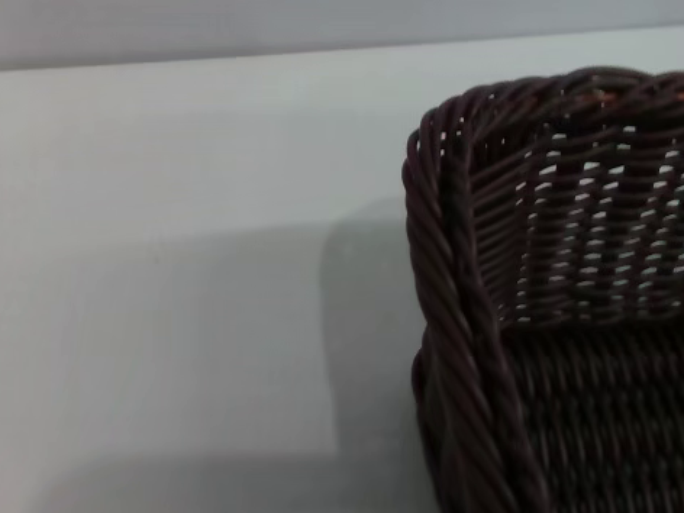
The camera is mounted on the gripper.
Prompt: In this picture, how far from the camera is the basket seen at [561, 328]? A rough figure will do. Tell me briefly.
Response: 36 cm.

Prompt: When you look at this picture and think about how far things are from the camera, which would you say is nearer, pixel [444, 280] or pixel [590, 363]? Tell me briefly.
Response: Looks like pixel [444, 280].

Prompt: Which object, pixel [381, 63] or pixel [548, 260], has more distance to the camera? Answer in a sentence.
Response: Pixel [381, 63] is the more distant one.

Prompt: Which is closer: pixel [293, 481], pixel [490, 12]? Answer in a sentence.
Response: Pretty sure it's pixel [293, 481].

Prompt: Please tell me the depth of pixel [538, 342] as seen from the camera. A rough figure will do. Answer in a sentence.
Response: I'd say 36 cm.

